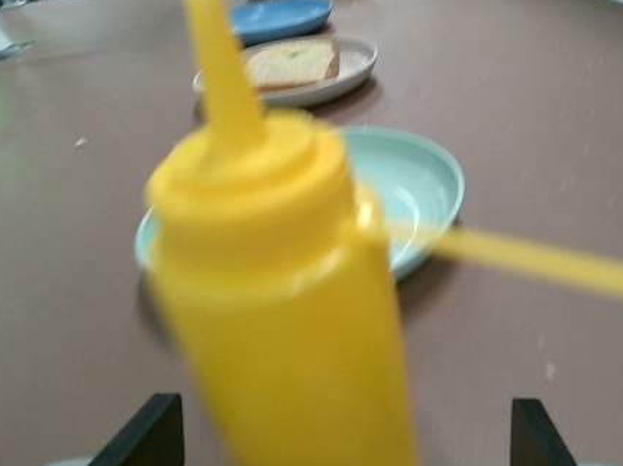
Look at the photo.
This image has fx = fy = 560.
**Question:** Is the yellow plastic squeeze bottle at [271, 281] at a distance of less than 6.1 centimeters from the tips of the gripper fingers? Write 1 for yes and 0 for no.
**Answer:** 0

